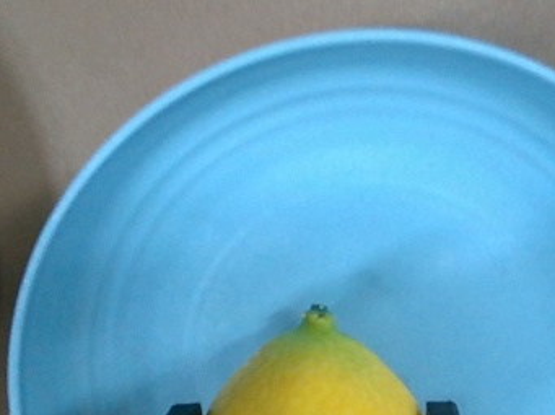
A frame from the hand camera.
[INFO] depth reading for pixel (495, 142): 15.7 centimeters
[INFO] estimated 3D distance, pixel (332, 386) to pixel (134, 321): 6.5 centimeters
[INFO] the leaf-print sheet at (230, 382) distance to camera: not visible
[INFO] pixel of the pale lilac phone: pale lilac phone not visible
